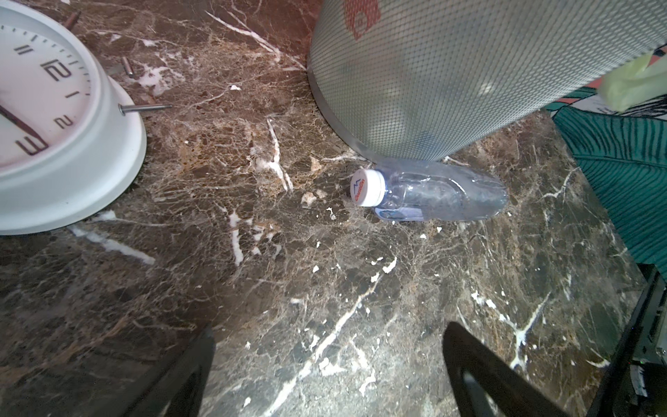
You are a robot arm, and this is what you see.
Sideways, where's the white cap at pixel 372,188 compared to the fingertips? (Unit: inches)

right 1.6 inches

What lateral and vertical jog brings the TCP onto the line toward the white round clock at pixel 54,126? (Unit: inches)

left 5.6 inches, up 2.6 inches

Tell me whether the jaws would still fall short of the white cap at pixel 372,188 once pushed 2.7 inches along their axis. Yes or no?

yes

